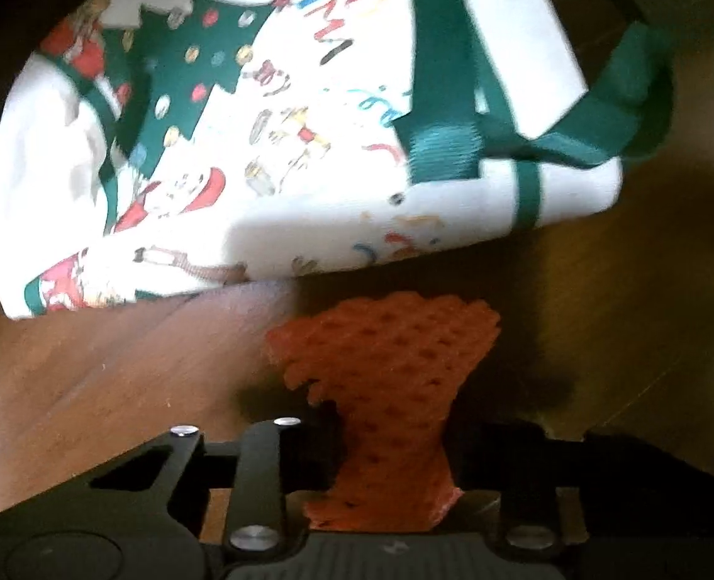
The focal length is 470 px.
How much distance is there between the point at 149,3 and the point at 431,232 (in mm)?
102

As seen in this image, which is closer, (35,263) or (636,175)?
(35,263)

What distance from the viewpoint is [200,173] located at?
120 mm

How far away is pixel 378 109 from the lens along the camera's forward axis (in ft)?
0.35

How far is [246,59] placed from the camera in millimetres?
111

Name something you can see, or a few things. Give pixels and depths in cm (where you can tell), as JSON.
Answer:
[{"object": "bag", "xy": [524, 56], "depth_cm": 9.4}, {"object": "wooden floor", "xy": [22, 372], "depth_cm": 14.4}, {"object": "orange foam net", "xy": [393, 372]}]

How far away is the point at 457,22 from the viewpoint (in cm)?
9.5

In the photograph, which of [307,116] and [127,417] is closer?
[307,116]

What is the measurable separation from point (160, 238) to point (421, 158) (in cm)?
7.2

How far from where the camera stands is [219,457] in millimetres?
94

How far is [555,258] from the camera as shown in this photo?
0.15 meters

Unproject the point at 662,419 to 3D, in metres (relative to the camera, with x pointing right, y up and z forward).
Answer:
(0.129, -0.056, 0.165)

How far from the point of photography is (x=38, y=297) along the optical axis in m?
0.12

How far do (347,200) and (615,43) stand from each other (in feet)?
0.39

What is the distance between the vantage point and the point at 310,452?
0.10m

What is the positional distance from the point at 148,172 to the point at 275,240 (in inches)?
1.76

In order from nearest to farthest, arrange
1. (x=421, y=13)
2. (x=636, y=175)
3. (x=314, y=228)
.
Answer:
(x=421, y=13) → (x=314, y=228) → (x=636, y=175)

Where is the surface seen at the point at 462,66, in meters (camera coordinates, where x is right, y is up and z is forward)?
(0.024, 0.052, 0.098)
